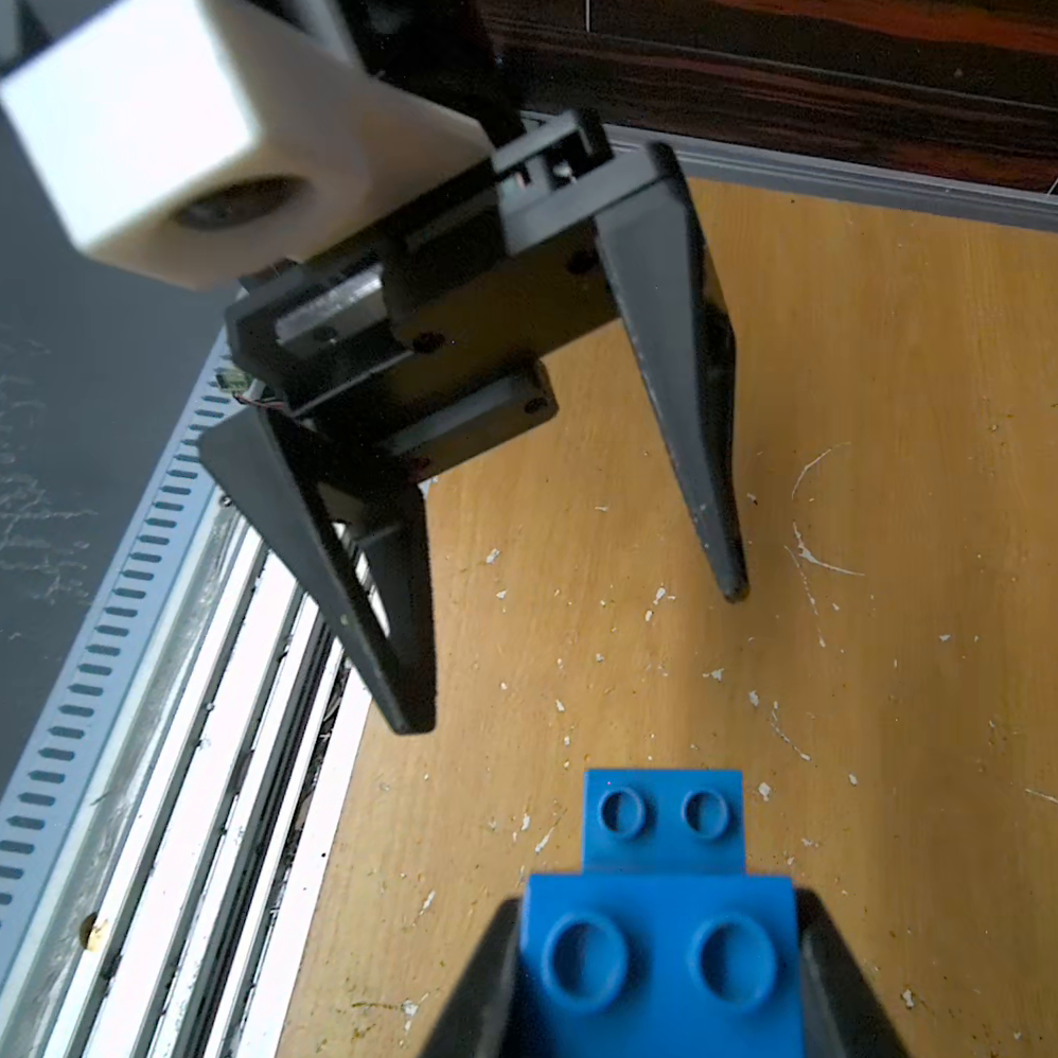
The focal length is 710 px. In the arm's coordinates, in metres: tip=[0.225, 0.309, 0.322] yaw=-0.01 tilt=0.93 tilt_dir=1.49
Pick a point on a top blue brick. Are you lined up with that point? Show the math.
Top blue brick: pixel (662, 998)
Where the gripper would land, going straight down: (639, 935)
Error right in the image ~ 0.000 m
Error up in the image ~ -0.004 m
Image right, in the arm's axes = (cos(yaw), sin(yaw)) = (cos(-0.01), sin(-0.01)) = (1.000, -0.010)
Image up, in the arm's axes = (-sin(yaw), cos(yaw)) = (0.010, 1.000)
Move = error right * image right + error up * image up = 0.000 * (1.000, -0.010) + (-0.004) * (0.010, 1.000) = (0.000, -0.004) m
Goal = tip + move = (0.225, 0.309) + (0.000, -0.004) = (0.225, 0.305) m
Distance to move = sqrt(0.000**2 + (-0.004)**2) = 0.004 m
Lined up (within 0.02 m)? 0.004 < 0.02, so yes
